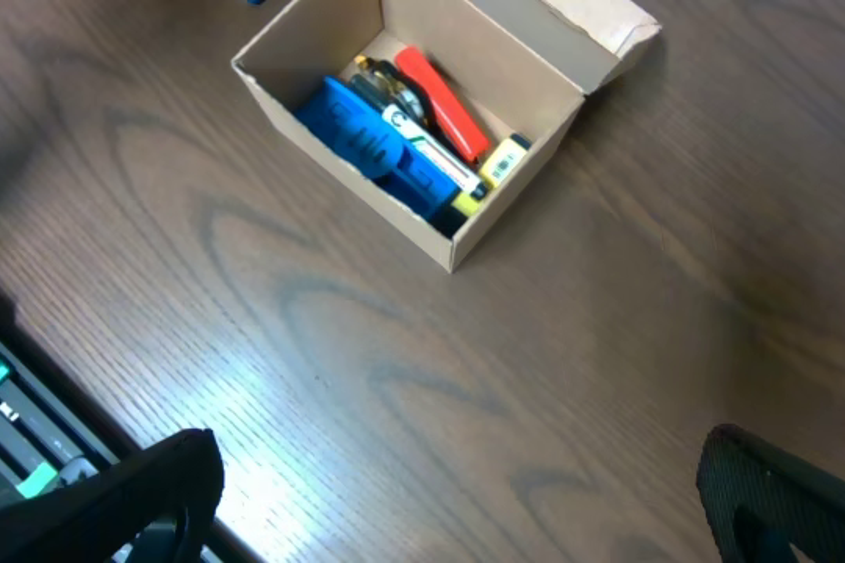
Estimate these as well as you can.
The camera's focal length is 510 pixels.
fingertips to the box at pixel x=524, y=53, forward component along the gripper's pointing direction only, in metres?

Along the gripper's pointing direction, the box at pixel x=524, y=53 lies ahead of the fingertips by 0.299 m.

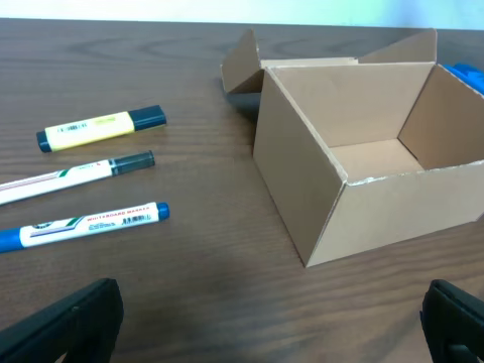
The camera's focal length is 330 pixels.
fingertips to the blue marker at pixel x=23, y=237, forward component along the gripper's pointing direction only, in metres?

Along the gripper's pointing direction, the blue marker at pixel x=23, y=237 lies ahead of the fingertips by 0.114 m.

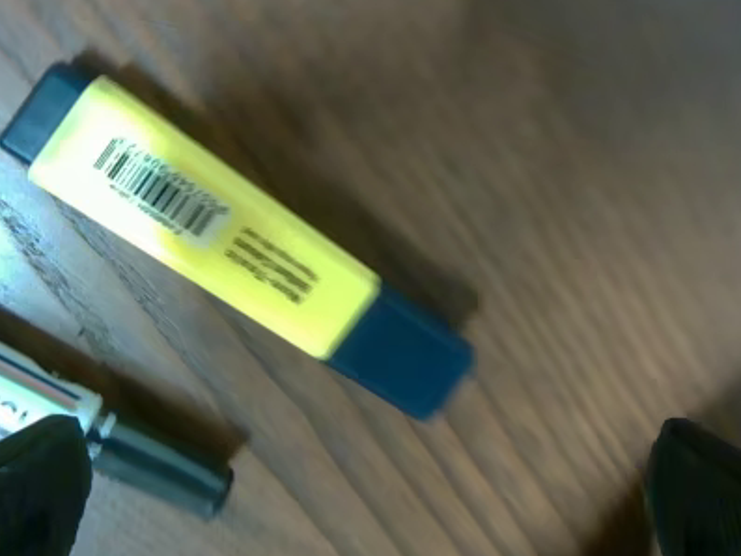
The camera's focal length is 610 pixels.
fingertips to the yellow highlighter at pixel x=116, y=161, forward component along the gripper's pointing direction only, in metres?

Along the gripper's pointing direction, the yellow highlighter at pixel x=116, y=161 lies ahead of the fingertips by 0.043 m.

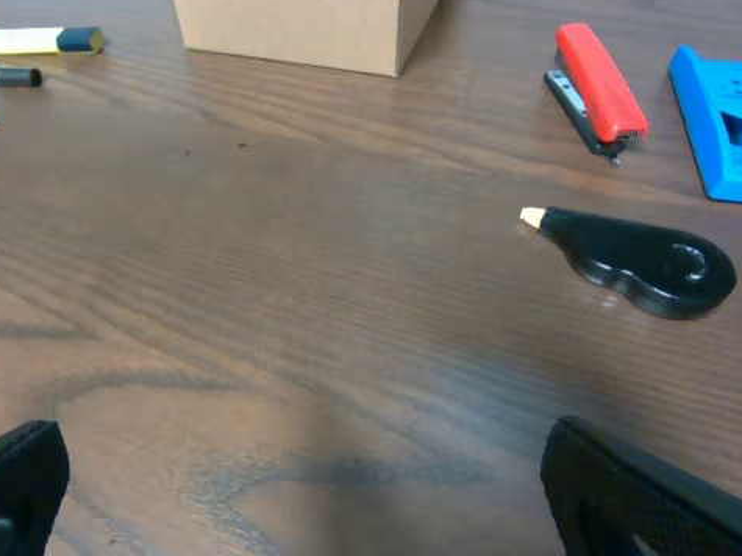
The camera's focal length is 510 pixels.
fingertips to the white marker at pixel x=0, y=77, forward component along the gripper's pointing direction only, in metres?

Along the gripper's pointing direction, the white marker at pixel x=0, y=77 lies ahead of the fingertips by 0.371 m.

